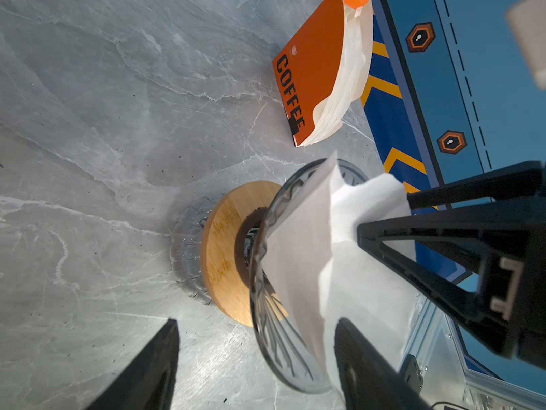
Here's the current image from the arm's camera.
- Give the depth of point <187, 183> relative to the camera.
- It's about 24.7 cm away.
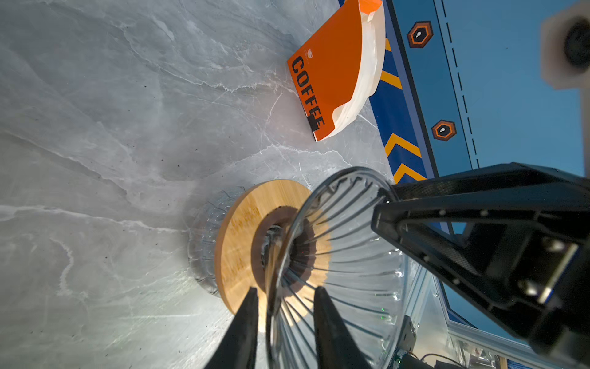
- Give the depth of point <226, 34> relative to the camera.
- It's about 25.9 cm away.
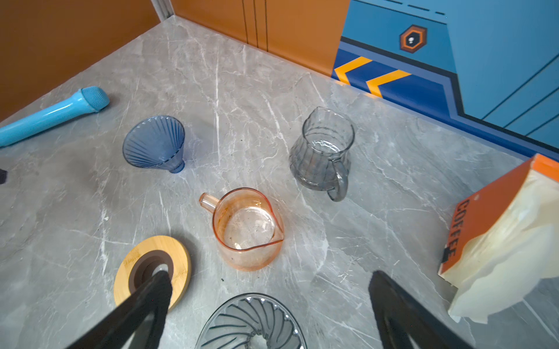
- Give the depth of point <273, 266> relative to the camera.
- It's about 29.5 cm away.
